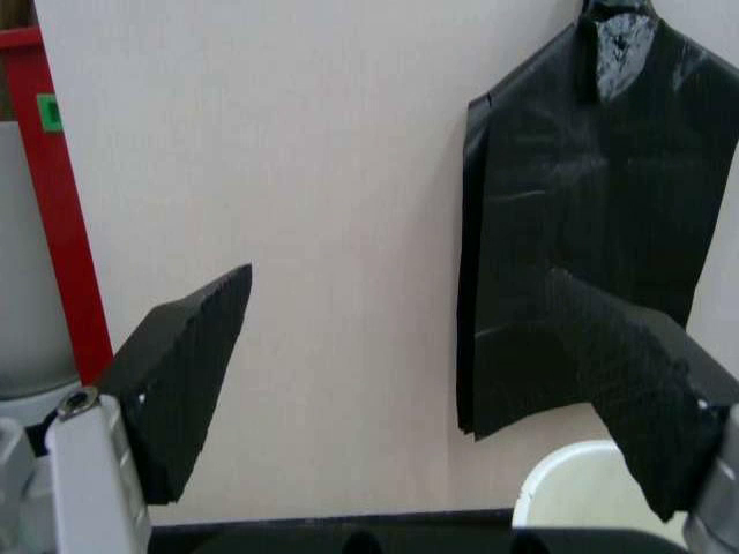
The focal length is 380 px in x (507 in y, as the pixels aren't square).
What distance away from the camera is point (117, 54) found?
1.294ft

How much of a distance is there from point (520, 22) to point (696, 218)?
266 millimetres

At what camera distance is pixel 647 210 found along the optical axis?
420mm

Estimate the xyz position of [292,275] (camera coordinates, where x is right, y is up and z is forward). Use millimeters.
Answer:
(-98, 5, 467)

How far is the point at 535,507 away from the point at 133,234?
0.492m

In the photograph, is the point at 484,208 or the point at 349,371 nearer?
the point at 484,208

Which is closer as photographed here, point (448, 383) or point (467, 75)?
point (467, 75)

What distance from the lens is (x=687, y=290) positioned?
0.450m

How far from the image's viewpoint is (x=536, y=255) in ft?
1.365

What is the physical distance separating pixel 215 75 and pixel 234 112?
0.034 meters

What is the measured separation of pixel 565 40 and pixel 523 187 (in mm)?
109

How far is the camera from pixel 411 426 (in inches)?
20.97

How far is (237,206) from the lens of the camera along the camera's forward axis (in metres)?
0.442

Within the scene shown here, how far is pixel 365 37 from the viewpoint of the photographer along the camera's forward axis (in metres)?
0.399

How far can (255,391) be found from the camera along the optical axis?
509 millimetres

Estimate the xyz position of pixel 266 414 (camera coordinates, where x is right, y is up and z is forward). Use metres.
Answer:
(-0.146, -0.142, 0.519)

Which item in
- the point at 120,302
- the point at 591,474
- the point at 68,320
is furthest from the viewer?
the point at 68,320

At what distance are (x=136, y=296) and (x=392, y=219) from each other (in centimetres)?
33.3

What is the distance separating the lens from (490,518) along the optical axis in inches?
22.68

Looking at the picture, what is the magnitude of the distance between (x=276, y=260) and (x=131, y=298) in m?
0.194

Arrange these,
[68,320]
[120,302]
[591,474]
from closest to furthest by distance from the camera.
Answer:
[591,474]
[120,302]
[68,320]

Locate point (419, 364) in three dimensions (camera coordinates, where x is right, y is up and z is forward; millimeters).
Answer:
(67, -86, 507)

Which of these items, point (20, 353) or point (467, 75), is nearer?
point (467, 75)
